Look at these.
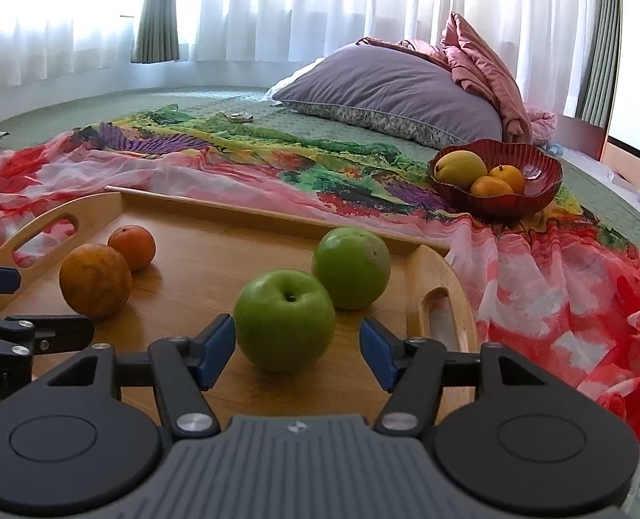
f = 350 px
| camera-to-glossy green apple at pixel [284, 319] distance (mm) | 169 |
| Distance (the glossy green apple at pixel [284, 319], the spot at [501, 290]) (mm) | 222 |
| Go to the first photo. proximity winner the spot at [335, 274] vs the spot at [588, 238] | spot at [335, 274] |
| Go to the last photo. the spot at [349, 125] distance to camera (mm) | 897 |
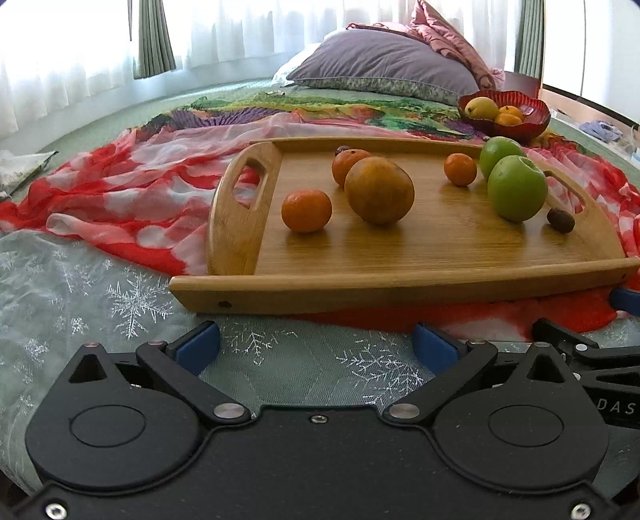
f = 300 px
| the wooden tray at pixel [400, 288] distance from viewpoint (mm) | 146 |
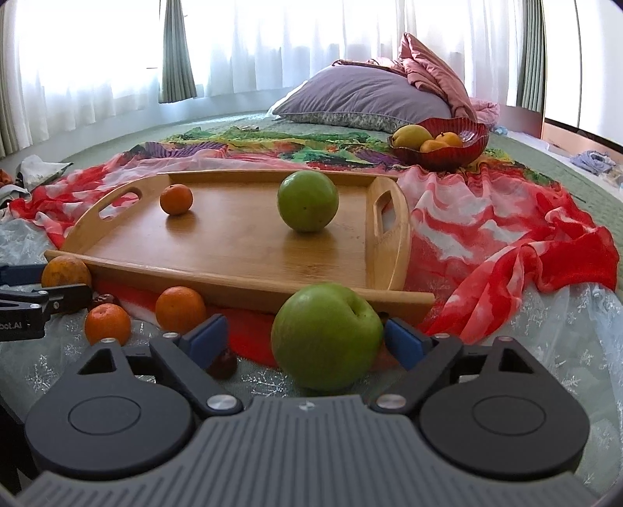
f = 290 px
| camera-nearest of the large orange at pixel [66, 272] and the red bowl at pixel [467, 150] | large orange |
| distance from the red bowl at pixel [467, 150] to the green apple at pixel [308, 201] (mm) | 367 |
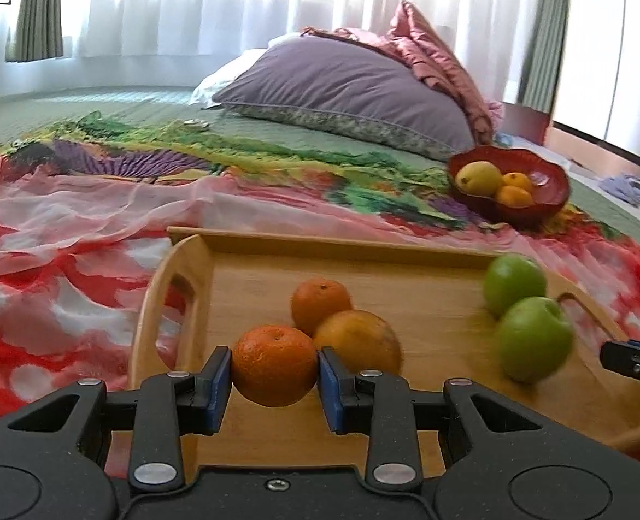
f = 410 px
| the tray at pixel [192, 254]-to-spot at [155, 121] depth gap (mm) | 542 |
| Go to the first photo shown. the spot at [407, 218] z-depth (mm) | 398 |
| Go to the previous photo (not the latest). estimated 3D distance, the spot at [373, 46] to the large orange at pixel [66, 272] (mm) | 1695 |
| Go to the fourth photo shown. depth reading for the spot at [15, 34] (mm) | 1024 |
